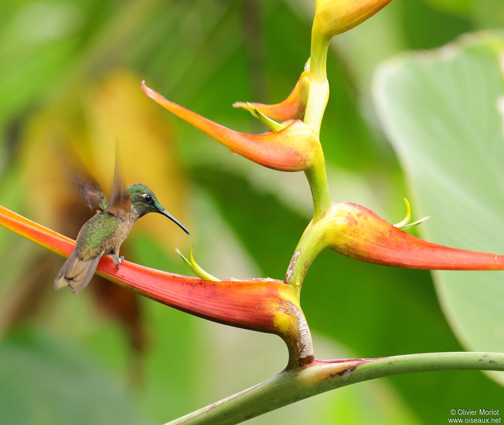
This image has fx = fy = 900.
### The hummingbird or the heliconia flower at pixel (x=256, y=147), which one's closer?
the heliconia flower

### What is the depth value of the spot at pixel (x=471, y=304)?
around 77.3 cm

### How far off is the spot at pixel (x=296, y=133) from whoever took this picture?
around 50.6 cm

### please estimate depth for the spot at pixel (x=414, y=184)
around 79.3 cm

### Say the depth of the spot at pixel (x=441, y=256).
around 51.0 cm

